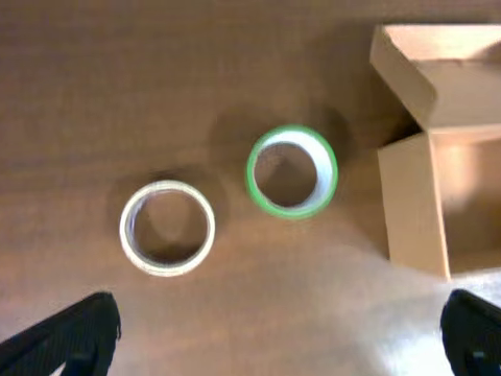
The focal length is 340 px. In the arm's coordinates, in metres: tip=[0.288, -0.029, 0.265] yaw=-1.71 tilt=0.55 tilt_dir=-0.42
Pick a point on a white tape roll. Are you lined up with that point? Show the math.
White tape roll: at (159, 269)
Going straight down, the gripper lands at: (241, 236)
Offset right in the image ~ -0.081 m
Offset up in the image ~ -0.030 m
Image right, in the arm's axes = (cos(yaw), sin(yaw)) = (cos(-1.71), sin(-1.71)) = (-0.139, -0.990)
Image up, in the arm's axes = (-sin(yaw), cos(yaw)) = (0.990, -0.139)
Move = offset right * image right + offset up * image up = -0.081 * (-0.139, -0.990) + (-0.030) * (0.990, -0.139) = (-0.018, 0.084) m
Goal = tip + move = (0.288, -0.029) + (-0.018, 0.084) = (0.270, 0.055) m
Distance to move = sqrt((-0.018)**2 + 0.084**2) = 0.086 m
Lined up (within 0.02 m)? 0.086 >= 0.02, so no
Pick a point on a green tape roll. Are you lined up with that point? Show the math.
Green tape roll: at (293, 135)
Going straight down, the gripper lands at: (241, 236)
Offset right in the image ~ 0.050 m
Offset up in the image ~ 0.105 m
Image right, in the arm's axes = (cos(yaw), sin(yaw)) = (cos(-1.71), sin(-1.71)) = (-0.139, -0.990)
Image up, in the arm's axes = (-sin(yaw), cos(yaw)) = (0.990, -0.139)
Move = offset right * image right + offset up * image up = 0.050 * (-0.139, -0.990) + 0.105 * (0.990, -0.139) = (0.097, -0.064) m
Goal = tip + move = (0.288, -0.029) + (0.097, -0.064) = (0.385, -0.093) m
Distance to move = sqrt(0.097**2 + (-0.064)**2) = 0.116 m
Lined up (within 0.02 m)? 0.116 >= 0.02, so no
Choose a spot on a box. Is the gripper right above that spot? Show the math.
Box: at (497, 191)
Going straight down, the gripper lands at: (241, 236)
Offset right in the image ~ 0.321 m
Offset up in the image ~ 0.053 m
Image right, in the arm's axes = (cos(yaw), sin(yaw)) = (cos(-1.71), sin(-1.71)) = (-0.139, -0.990)
Image up, in the arm's axes = (-sin(yaw), cos(yaw)) = (0.990, -0.139)
Move = offset right * image right + offset up * image up = 0.321 * (-0.139, -0.990) + 0.053 * (0.990, -0.139) = (0.008, -0.325) m
Goal = tip + move = (0.288, -0.029) + (0.008, -0.325) = (0.296, -0.354) m
Distance to move = sqrt(0.008**2 + (-0.325)**2) = 0.325 m
Lined up (within 0.02 m)? 0.325 >= 0.02, so no
